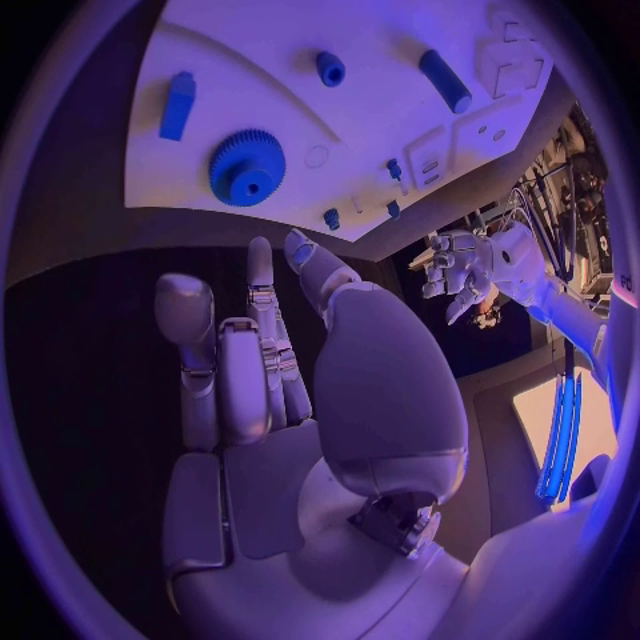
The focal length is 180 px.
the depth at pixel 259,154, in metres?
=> The camera is 0.097 m from pixel 259,154.
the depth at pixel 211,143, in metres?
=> The camera is 0.083 m from pixel 211,143.
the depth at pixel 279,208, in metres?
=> The camera is 0.183 m from pixel 279,208.
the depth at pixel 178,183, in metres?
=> The camera is 0.094 m from pixel 178,183.
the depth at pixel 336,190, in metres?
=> The camera is 0.190 m from pixel 336,190.
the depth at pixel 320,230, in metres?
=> The camera is 0.270 m from pixel 320,230.
